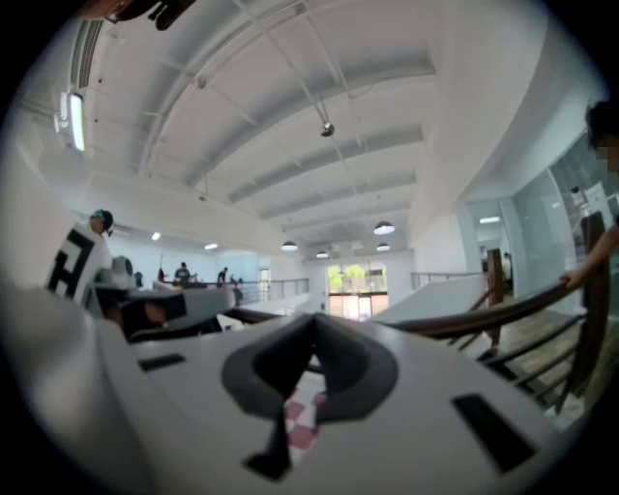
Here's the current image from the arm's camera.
Prompt: Which one is less deep in the scene, the surface at [259, 151] or the surface at [375, 187]?
Response: The surface at [259, 151], I think.

Prompt: Say the depth of the surface at [294, 153]. In meters, please.
Response: Its depth is about 2.96 m.

Prompt: is the surface at [294, 256] nearer to camera compared to the surface at [361, 141]
Reply YES or NO.
Response: NO

Prompt: What distance is the surface at [280, 218] from the camera at, in meters?
Response: That's 5.98 m.

Prompt: What is the true 3D distance from the surface at [294, 256] to the surface at [303, 206], in meters?
Response: roughly 3.11 m

